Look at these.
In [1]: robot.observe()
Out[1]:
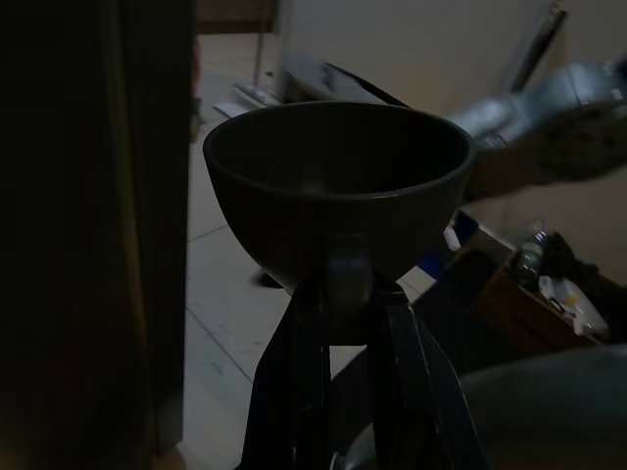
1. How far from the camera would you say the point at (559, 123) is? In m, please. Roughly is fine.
0.22m
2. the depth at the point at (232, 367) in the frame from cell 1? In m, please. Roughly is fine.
0.91m
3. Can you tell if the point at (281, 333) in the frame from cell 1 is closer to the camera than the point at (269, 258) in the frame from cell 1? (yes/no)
yes
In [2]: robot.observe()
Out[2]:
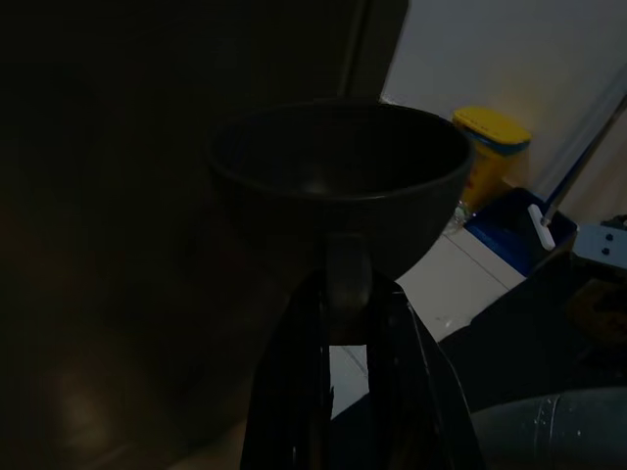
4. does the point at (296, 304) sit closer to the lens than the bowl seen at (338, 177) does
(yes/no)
yes
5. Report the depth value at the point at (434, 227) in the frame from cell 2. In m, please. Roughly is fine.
0.13m
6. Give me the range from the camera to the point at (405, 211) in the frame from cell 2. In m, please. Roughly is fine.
0.11m
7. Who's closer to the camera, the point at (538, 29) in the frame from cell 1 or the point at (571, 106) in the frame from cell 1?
the point at (571, 106) in the frame from cell 1
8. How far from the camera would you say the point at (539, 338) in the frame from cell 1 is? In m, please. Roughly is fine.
0.95m
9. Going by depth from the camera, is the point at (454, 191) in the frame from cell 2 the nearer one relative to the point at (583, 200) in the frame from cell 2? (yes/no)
yes
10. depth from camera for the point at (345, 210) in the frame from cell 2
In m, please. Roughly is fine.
0.10m
